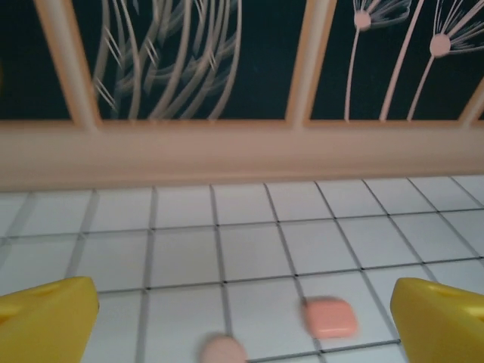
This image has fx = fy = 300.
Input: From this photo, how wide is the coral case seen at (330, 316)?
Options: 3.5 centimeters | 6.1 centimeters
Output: 6.1 centimeters
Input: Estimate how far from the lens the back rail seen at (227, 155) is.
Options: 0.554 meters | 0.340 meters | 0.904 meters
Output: 0.554 meters
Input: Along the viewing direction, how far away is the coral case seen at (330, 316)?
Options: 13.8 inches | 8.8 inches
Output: 13.8 inches
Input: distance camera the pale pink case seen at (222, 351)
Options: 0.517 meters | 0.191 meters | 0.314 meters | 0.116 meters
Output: 0.314 meters
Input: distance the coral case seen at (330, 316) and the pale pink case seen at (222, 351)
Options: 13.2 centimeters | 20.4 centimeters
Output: 13.2 centimeters
